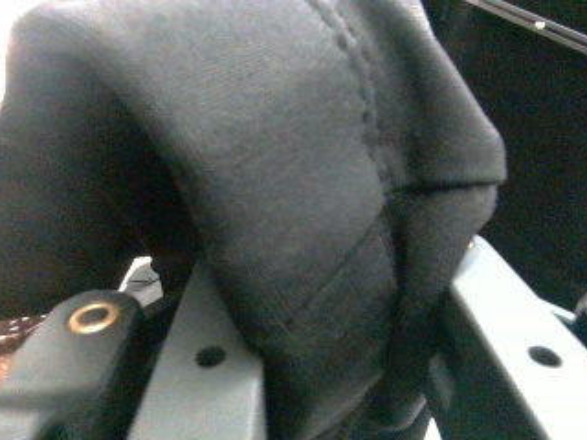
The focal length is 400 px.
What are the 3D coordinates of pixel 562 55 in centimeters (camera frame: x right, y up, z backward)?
(76.5, 46.7, -111.5)

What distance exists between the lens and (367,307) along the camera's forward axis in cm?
6.8

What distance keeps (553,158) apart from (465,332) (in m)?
1.40

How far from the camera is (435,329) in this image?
0.07 meters

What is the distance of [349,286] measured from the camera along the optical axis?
0.07 metres

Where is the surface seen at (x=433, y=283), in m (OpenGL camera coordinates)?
(0.024, -0.011, -0.068)

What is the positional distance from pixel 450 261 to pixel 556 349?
20 mm

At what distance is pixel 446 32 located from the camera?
4.173 feet

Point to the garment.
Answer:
(294,209)

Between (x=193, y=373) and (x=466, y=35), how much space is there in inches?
56.69

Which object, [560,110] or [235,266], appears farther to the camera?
[560,110]

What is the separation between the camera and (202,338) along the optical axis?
0.201 ft

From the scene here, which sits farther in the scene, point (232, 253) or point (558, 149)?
point (558, 149)

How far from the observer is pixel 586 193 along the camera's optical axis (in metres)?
1.19

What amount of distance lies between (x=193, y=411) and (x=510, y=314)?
4.9cm

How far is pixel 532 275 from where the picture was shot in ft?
4.41

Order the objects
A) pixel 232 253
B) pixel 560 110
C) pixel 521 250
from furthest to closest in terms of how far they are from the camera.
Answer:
pixel 521 250 > pixel 560 110 > pixel 232 253

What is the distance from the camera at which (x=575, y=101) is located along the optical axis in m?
1.13
